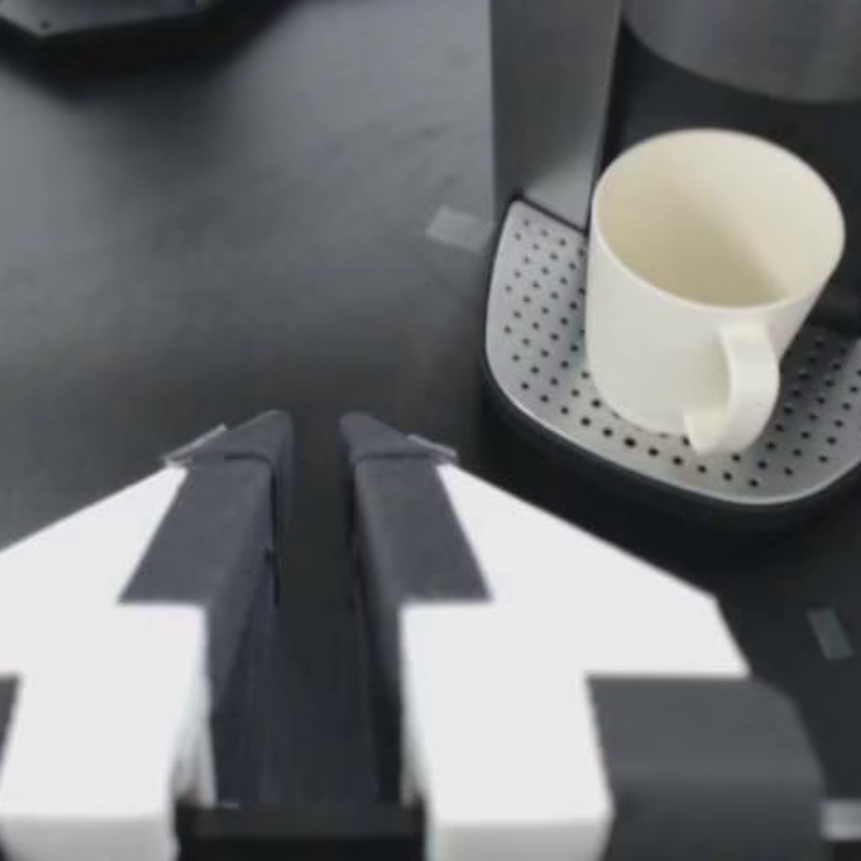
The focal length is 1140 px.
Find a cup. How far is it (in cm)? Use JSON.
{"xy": [714, 228], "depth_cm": 42.0}
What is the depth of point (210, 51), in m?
0.62
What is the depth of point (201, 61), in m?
0.61
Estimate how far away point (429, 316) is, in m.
0.51
